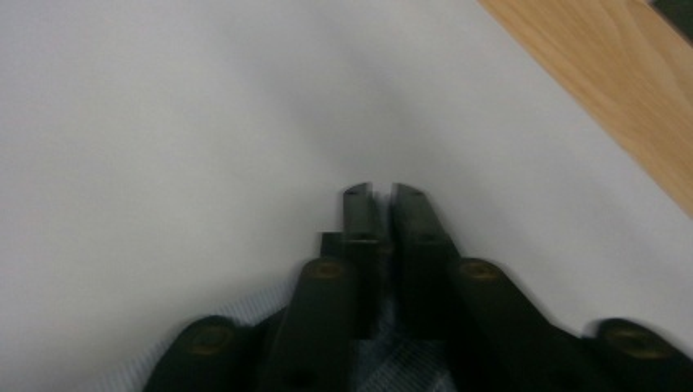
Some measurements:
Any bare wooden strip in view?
Yes
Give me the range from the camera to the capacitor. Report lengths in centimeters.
I don't see the capacitor anywhere in the frame.
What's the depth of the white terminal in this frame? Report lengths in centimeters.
I can't see the white terminal here.
